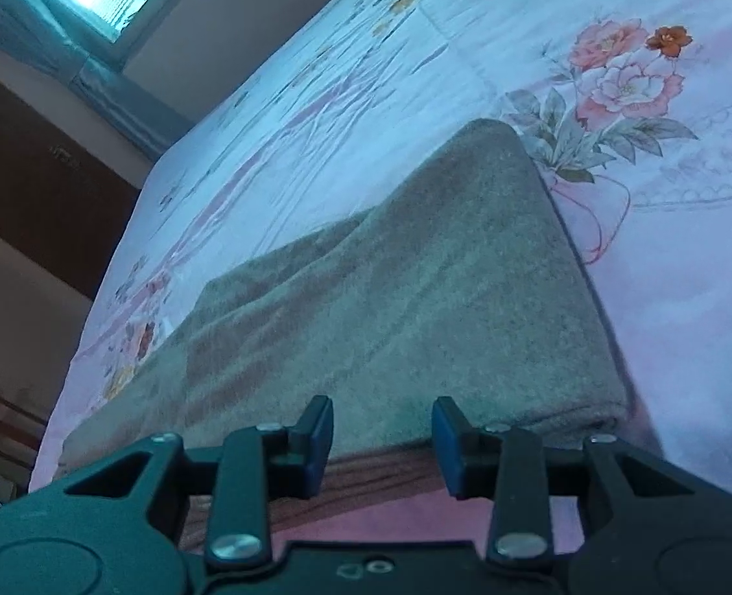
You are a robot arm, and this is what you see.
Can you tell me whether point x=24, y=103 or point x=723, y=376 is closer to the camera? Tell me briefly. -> Point x=723, y=376, by the look of it.
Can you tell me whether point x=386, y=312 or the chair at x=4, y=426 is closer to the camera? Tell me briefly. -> Point x=386, y=312, by the look of it.
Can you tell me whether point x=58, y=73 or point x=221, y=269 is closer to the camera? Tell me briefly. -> Point x=221, y=269, by the look of it.
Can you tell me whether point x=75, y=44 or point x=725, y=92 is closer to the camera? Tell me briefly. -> Point x=725, y=92, by the look of it.
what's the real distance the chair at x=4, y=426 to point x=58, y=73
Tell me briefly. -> Just about 150.7 cm.
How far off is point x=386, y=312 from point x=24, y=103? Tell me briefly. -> Best guess: 221.9 cm.
